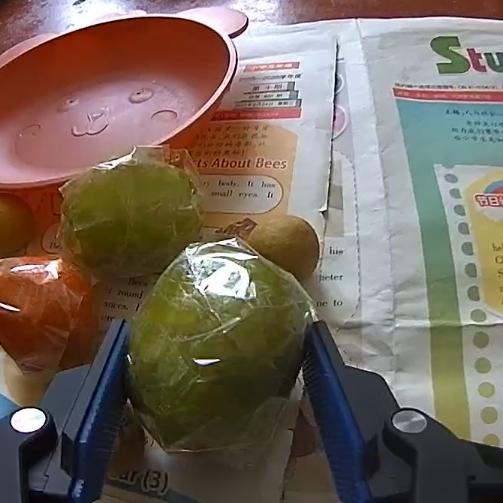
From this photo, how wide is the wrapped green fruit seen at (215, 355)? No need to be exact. From the image, the width of the wrapped green fruit seen at (215, 355) is estimated at 4 centimeters.
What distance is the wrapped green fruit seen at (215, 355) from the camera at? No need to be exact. The image puts the wrapped green fruit seen at (215, 355) at a depth of 9 centimeters.
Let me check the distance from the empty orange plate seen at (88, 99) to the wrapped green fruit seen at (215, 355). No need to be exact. Between the empty orange plate seen at (88, 99) and the wrapped green fruit seen at (215, 355), the distance is 19 centimeters.
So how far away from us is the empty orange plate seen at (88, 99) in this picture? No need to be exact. Relative to the camera, the empty orange plate seen at (88, 99) sits at a depth of 25 centimeters.
